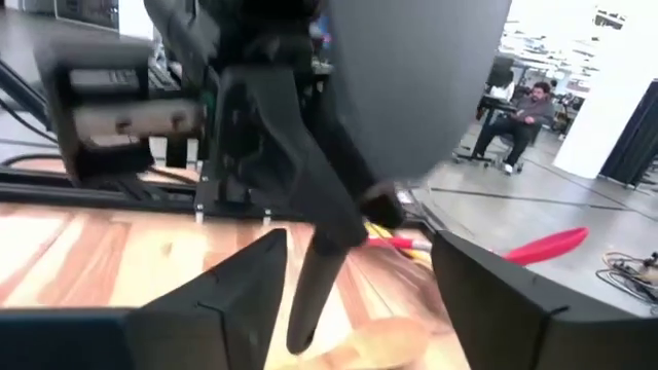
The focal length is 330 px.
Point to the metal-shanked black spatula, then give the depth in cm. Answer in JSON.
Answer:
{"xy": [313, 268], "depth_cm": 14.6}

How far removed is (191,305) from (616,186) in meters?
7.00

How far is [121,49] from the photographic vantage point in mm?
112

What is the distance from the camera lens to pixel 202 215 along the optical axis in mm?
526

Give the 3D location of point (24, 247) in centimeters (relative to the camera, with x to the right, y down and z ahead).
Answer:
(-36.3, 7.3, 39.5)

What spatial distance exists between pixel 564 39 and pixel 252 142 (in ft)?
20.11

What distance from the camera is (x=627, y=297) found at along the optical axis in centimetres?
243.1

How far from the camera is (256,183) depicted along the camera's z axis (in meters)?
0.15

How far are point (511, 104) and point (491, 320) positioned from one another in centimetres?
545.5

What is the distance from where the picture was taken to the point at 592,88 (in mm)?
4873

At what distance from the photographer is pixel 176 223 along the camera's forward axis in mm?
510

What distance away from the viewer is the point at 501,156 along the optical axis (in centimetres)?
517.1

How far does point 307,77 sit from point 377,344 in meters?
0.29

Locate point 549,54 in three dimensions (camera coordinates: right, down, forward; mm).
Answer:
(3258, -1938, 4900)

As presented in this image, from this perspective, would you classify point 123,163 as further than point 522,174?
No

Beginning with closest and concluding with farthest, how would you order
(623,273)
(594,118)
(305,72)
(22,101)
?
1. (305,72)
2. (22,101)
3. (623,273)
4. (594,118)

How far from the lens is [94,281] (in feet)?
1.22

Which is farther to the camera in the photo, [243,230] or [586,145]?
[586,145]
